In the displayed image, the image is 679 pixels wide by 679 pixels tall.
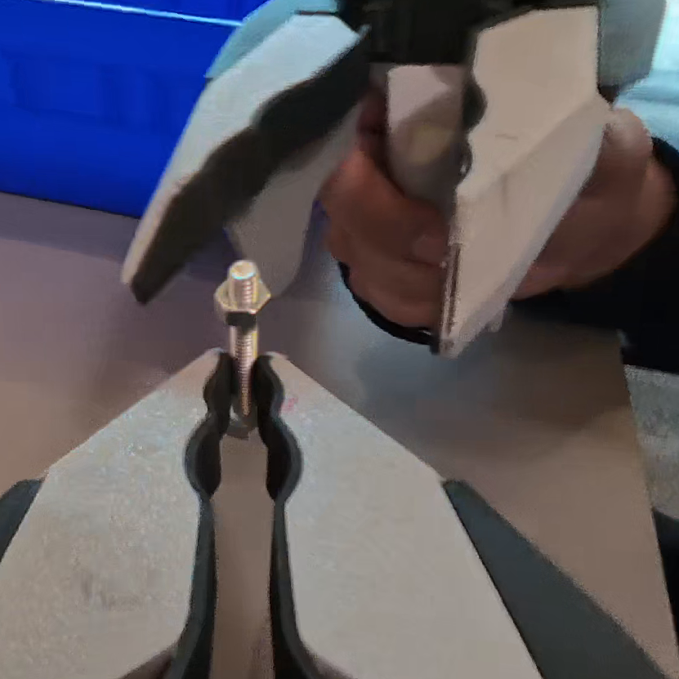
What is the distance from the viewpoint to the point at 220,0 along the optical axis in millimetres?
466

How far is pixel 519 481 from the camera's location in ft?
0.79

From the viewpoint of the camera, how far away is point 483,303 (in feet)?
0.39

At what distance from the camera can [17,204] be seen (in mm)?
346

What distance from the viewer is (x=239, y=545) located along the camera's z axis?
20.2cm
